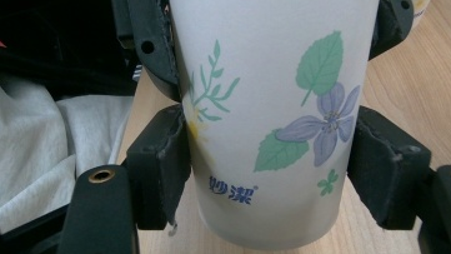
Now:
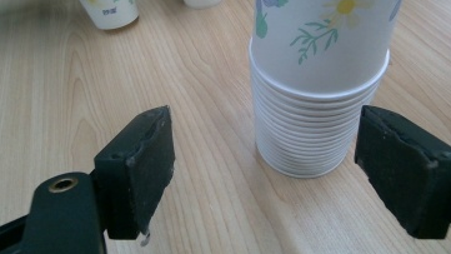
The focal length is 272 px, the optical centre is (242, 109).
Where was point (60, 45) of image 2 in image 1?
hidden
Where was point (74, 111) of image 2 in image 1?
hidden
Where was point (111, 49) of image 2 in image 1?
hidden
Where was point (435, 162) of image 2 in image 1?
on the gripper
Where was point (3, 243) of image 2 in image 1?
on the gripper
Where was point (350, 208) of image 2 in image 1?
out of view
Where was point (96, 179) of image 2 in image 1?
on the gripper
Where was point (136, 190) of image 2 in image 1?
on the gripper
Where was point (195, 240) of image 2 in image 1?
out of view
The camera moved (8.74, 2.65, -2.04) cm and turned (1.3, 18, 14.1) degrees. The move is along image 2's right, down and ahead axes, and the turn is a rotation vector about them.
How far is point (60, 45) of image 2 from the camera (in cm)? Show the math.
Match in image 1: hidden, so can't triangulate
Estimated depth ≈ 31.8 cm
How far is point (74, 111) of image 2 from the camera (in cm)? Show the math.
Match in image 1: hidden, so can't triangulate
Estimated depth ≈ 25.5 cm
